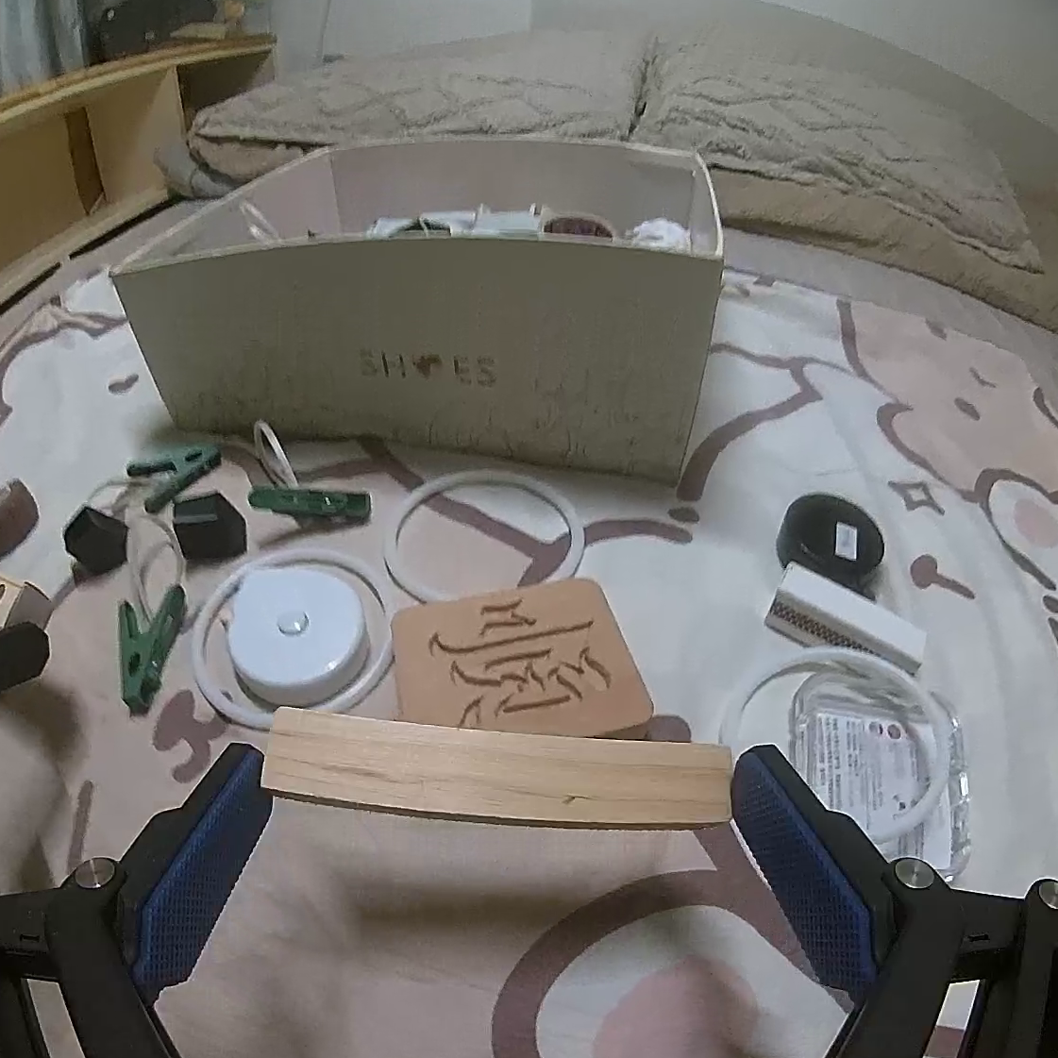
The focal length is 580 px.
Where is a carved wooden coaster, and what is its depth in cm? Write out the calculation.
Position in the image: (538, 661)
Opposite edges: (394, 658), (632, 658)
Apparent span = 632 − 394 = 238 px
Physical span ≈ 7.5 cm
Depth = focal length × physical span / apparent span = 580 × 7.5 / 238 = 18.3 cm
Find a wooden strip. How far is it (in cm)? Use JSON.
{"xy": [323, 758], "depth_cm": 10.5}
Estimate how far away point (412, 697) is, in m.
0.173
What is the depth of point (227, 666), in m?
0.194
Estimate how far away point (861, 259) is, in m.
0.591
